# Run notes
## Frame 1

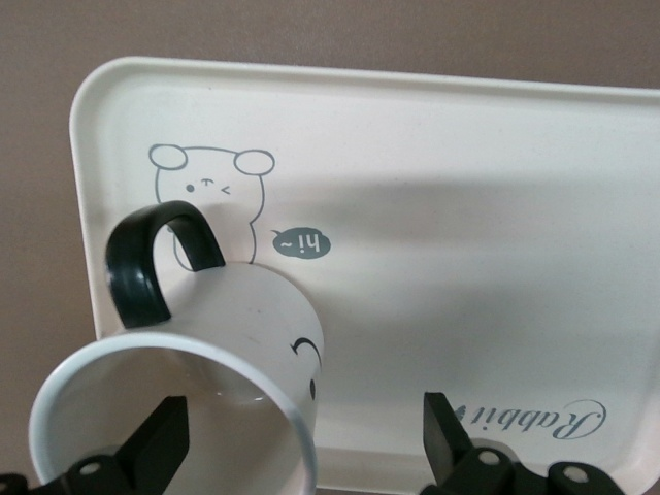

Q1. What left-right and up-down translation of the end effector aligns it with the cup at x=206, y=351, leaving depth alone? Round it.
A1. Move the gripper 3 centimeters to the left and 4 centimeters up.

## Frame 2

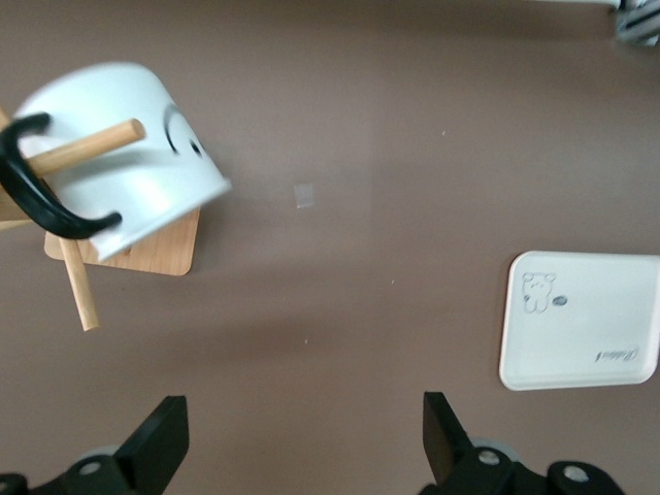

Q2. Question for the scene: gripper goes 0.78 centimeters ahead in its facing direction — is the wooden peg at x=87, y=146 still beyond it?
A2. Yep.

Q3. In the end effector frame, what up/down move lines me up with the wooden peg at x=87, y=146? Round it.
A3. Target offset 11 centimeters up.

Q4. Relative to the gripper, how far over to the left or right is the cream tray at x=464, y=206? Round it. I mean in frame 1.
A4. Something like 7 centimeters to the right.

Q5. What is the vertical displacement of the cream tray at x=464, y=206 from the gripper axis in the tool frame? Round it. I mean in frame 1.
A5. I'd say 8 centimeters up.

